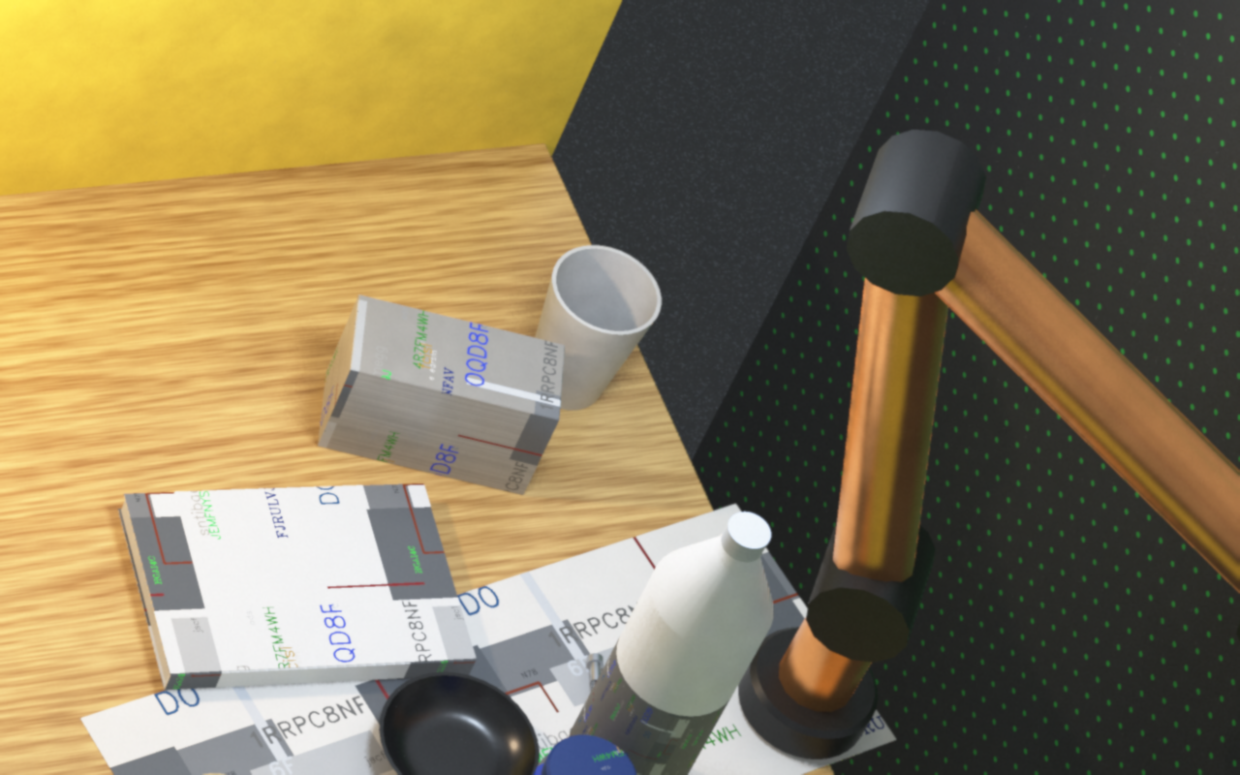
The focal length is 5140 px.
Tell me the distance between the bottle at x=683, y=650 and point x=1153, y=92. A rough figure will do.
2 ft.

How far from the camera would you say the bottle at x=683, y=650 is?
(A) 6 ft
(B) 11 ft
(B) 11 ft

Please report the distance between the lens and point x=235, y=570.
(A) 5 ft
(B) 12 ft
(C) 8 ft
(B) 12 ft

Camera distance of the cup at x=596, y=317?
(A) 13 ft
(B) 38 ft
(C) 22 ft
(A) 13 ft

